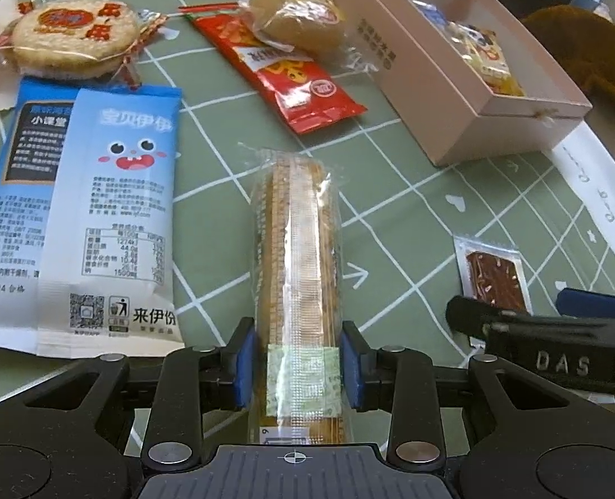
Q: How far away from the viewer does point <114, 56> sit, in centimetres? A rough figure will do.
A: 19 cm
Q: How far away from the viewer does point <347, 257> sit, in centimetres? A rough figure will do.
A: 21 cm
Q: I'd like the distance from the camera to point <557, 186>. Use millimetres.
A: 331 mm
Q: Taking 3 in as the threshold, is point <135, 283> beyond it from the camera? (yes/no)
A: Yes
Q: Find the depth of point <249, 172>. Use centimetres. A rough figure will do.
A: 21 cm
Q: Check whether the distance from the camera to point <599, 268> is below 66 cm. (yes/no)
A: Yes
